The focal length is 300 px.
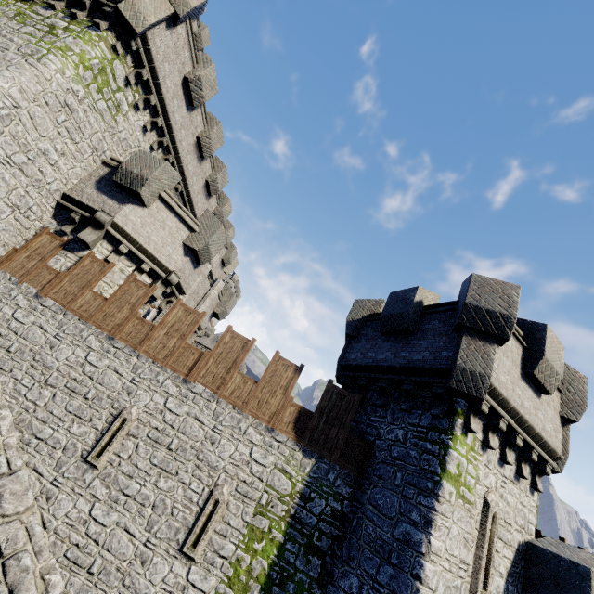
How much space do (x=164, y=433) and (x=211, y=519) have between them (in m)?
2.61

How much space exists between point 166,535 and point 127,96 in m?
15.5

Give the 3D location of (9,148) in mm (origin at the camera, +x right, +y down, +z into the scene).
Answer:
(-9067, -4702, 9375)

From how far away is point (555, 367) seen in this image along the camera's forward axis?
9.20m

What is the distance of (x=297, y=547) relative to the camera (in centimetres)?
788

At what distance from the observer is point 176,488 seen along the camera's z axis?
8.16 m

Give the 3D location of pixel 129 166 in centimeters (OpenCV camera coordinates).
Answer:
(-663, -516, 1175)

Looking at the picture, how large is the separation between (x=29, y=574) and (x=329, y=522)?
7255mm

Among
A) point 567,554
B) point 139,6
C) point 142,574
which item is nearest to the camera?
point 142,574

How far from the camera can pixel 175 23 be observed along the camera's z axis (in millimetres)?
12000

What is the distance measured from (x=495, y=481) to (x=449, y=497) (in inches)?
86.1

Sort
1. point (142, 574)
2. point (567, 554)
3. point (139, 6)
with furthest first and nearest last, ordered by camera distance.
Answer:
point (139, 6) > point (567, 554) > point (142, 574)

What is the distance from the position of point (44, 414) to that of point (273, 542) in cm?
742

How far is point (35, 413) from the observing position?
28.2 ft

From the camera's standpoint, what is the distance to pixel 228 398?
9320 millimetres

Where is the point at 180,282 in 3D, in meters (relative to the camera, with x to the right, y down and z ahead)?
(-5.39, -0.67, 13.74)

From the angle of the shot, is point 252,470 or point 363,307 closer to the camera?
point 252,470

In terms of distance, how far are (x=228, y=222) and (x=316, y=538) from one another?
2239 cm

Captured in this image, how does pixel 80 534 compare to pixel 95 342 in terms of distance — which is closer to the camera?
pixel 80 534

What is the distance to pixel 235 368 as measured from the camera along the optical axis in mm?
9719

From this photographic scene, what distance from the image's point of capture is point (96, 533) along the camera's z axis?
756 cm

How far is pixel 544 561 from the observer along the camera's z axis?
308 inches

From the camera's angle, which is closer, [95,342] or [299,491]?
[299,491]
